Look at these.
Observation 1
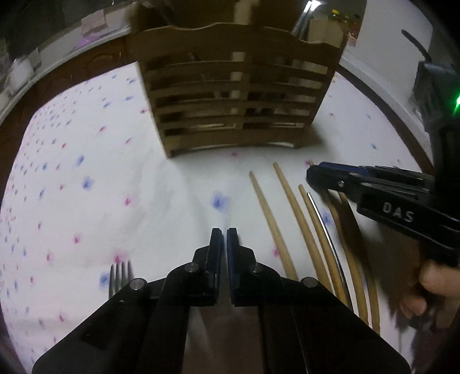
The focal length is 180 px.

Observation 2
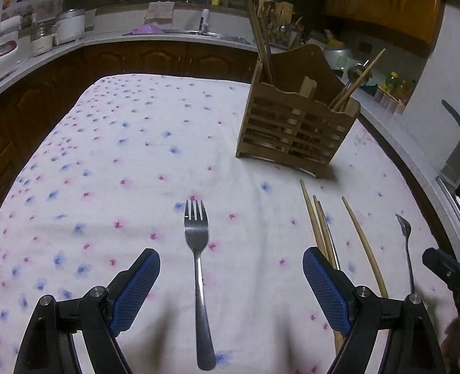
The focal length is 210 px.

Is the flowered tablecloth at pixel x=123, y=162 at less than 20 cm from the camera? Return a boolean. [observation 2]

False

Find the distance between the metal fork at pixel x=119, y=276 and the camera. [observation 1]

About 10.5 cm.

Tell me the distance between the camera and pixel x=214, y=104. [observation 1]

About 12.1 cm.

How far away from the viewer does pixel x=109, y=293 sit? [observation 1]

Roughly 9.7 cm.

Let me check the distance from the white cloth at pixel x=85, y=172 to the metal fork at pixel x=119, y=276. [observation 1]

roughly 11.6 cm

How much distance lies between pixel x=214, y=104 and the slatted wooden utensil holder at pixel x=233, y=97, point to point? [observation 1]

My estimate is 1.5 cm.

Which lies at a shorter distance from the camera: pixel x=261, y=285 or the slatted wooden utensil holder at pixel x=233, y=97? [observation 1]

That would be pixel x=261, y=285.

